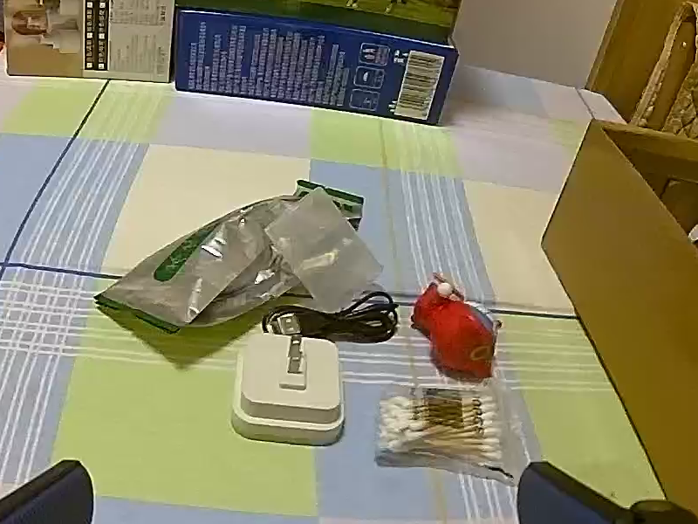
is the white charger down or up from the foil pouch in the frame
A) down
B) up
A

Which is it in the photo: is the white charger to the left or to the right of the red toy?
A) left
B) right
A

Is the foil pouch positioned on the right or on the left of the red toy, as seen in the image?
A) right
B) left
B

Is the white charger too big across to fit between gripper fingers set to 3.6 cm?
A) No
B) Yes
B

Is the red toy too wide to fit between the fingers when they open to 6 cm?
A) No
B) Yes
A

